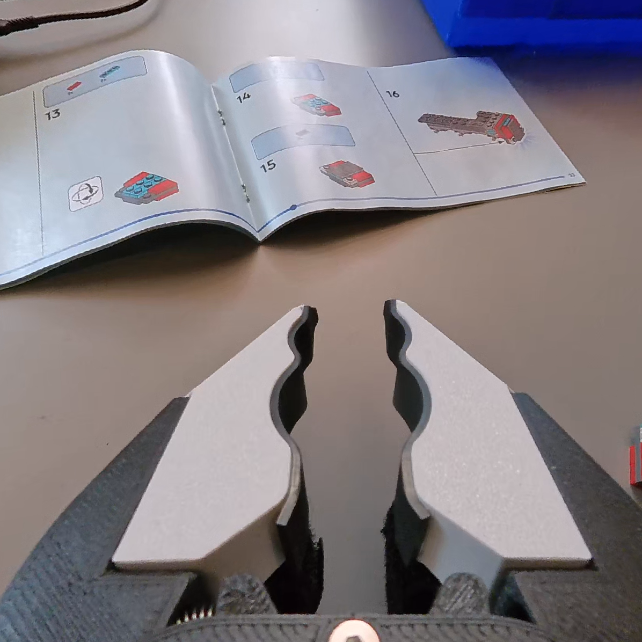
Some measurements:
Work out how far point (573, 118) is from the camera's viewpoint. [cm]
It's about 28.1cm away.
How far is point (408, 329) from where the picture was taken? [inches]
About 4.6in from the camera.
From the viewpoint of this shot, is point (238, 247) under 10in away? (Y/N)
Y
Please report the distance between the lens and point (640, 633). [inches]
Point (640, 633) sits about 1.9in away.
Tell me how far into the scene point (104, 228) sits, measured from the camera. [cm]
19.7cm or so.
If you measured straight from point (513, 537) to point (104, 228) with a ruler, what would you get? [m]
It comes to 0.195m.
